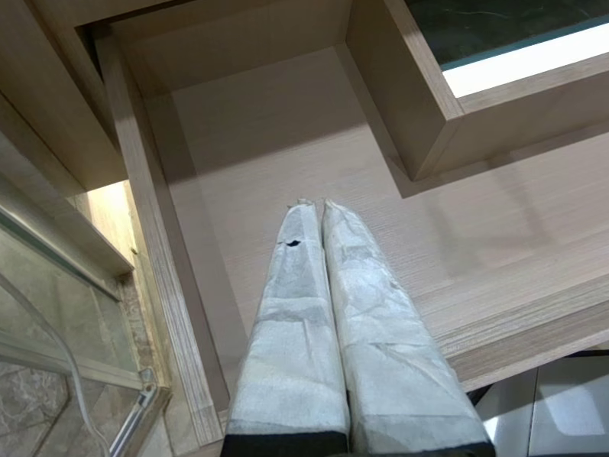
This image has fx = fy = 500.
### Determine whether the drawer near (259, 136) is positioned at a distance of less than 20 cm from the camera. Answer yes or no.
no

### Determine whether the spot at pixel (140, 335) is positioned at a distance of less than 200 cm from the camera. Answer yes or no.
yes

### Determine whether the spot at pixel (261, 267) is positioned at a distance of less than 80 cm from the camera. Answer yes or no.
yes

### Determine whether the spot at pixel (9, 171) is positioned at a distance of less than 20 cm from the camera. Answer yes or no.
no

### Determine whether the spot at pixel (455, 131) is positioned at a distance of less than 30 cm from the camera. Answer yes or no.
no

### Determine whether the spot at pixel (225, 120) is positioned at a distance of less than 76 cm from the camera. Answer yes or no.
yes

